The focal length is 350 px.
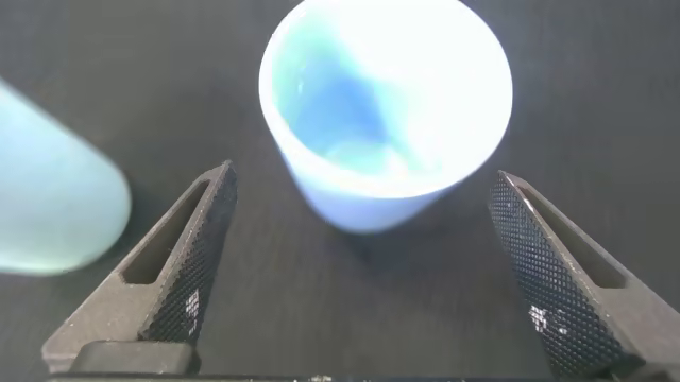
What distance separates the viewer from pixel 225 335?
17.7 cm

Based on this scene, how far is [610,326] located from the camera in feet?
0.23

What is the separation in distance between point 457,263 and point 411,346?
0.05m

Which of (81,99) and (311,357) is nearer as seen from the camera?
(311,357)

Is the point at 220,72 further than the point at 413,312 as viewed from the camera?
Yes

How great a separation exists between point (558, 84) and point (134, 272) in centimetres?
26.9

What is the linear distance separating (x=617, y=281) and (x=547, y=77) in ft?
0.66

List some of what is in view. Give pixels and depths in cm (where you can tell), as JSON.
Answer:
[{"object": "blue cup", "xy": [385, 101]}, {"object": "teal cup", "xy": [53, 202], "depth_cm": 13.9}, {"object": "little clear water", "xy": [367, 159]}]

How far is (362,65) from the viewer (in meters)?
0.14

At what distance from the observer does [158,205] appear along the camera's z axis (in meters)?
0.20

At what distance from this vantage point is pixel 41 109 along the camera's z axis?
0.22 meters

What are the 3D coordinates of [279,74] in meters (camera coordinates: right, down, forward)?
(-0.019, -0.041, 0.116)

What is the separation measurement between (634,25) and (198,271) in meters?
0.34

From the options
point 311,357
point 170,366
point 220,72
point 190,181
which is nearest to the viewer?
point 170,366

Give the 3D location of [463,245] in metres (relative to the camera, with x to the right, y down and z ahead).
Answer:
(0.072, 0.029, 0.196)

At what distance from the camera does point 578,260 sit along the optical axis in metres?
0.09

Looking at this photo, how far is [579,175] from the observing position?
0.21m

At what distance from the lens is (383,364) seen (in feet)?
0.57
